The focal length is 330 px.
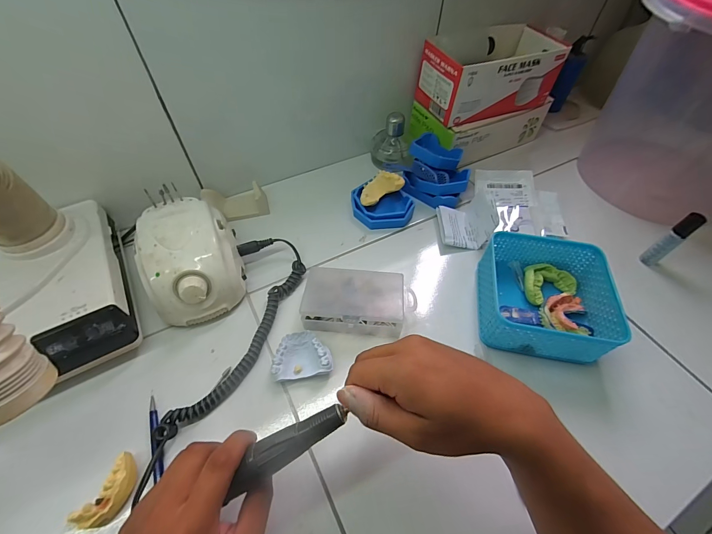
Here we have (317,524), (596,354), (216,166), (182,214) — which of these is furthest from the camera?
(216,166)

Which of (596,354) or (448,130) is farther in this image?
(448,130)

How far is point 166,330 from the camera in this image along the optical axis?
387 millimetres

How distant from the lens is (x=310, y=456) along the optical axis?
31.1 centimetres

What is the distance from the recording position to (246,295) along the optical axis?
41.6 centimetres

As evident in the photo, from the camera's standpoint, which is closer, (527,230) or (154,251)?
(154,251)

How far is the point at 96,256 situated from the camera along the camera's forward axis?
365 millimetres

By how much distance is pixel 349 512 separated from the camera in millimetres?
288

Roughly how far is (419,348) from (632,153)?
535 millimetres

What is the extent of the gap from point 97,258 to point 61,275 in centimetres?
3.6

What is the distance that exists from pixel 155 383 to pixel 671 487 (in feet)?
1.710

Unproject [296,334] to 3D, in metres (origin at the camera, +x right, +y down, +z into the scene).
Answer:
(-0.067, 0.076, 0.369)

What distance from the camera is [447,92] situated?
1.538ft

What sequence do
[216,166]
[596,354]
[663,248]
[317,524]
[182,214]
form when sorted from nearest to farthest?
[317,524], [596,354], [182,214], [663,248], [216,166]

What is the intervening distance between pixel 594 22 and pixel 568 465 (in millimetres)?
790

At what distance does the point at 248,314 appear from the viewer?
0.402 metres

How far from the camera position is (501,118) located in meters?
0.523

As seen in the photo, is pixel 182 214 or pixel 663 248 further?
pixel 663 248

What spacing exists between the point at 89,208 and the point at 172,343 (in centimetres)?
20.4

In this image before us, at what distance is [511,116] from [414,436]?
0.528 metres

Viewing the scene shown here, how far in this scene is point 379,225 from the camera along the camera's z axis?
1.574 feet

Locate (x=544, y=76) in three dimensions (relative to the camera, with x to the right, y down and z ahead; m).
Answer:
(0.287, -0.290, 0.496)

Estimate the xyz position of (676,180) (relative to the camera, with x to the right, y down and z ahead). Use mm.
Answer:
(469, -127, 477)
